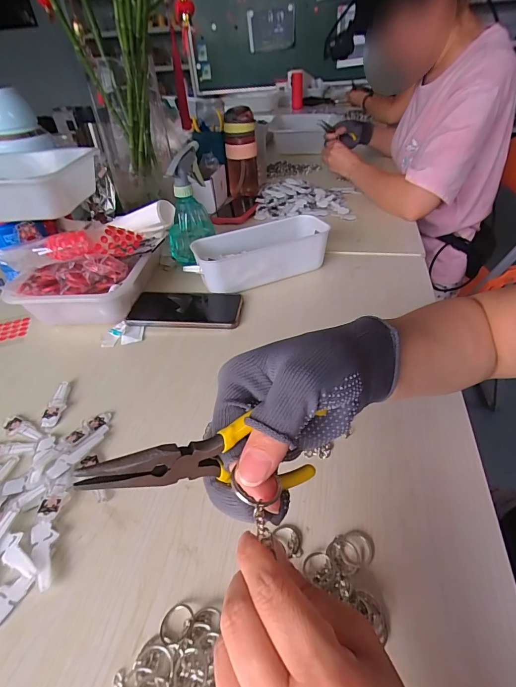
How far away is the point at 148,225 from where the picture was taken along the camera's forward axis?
0.59 m

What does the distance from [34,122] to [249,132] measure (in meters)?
0.44

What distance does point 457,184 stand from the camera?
710mm

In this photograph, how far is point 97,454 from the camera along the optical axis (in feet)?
1.18

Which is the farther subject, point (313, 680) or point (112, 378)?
point (112, 378)

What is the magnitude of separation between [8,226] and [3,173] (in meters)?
0.15

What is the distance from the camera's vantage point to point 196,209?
612 mm

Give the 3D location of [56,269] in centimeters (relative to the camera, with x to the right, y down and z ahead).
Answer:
(-27.4, -10.1, 48.6)

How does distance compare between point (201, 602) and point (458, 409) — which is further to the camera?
point (458, 409)

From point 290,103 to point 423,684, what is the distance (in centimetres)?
264.9

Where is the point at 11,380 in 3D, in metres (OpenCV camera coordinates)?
(-0.313, 0.047, 0.455)

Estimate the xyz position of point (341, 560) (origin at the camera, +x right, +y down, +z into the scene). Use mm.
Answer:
(63, 165, 271)

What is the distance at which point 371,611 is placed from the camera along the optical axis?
9.61 inches

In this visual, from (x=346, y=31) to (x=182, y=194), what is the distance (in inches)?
21.12

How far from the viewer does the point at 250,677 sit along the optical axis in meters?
0.13

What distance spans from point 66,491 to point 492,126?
919mm

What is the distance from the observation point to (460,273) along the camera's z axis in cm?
94.4

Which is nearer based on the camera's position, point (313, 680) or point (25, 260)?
point (313, 680)

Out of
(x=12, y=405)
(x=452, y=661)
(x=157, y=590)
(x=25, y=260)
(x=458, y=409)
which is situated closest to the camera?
(x=452, y=661)

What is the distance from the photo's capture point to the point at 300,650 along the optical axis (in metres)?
0.13

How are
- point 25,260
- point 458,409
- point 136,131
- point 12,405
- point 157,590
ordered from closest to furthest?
point 157,590, point 458,409, point 12,405, point 25,260, point 136,131

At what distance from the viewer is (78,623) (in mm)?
254

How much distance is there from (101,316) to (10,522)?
0.28 m
